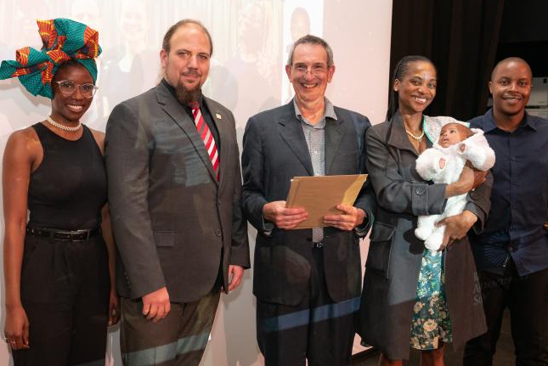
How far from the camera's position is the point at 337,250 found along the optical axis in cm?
218

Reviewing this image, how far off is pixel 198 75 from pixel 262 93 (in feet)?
3.40

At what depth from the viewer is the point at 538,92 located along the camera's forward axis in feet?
19.4

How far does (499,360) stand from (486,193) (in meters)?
1.99

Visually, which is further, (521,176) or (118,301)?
(521,176)

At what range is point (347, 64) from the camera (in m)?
3.43

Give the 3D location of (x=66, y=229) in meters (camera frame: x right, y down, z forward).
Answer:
(-0.77, 0.17, 1.82)

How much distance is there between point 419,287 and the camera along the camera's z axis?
223cm

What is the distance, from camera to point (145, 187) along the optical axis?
1831 mm

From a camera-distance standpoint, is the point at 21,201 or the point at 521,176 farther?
the point at 521,176

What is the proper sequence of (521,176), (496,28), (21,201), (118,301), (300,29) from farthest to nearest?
(496,28) → (300,29) → (521,176) → (118,301) → (21,201)

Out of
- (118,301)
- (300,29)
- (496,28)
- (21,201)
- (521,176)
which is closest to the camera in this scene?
(21,201)

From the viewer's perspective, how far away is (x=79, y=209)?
1826mm

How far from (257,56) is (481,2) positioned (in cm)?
342

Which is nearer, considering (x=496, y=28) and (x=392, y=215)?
(x=392, y=215)

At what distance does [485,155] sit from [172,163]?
1.26 metres

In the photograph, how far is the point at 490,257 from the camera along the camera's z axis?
2.50 metres

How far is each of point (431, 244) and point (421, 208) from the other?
18 centimetres

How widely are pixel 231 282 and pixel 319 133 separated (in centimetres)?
76

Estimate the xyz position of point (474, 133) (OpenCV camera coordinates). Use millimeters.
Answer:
(869, -216, 2246)

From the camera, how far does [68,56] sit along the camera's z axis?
1824 millimetres

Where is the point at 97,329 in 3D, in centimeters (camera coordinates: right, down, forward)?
(-68, 57, 192)

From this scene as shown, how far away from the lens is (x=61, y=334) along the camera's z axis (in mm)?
1801
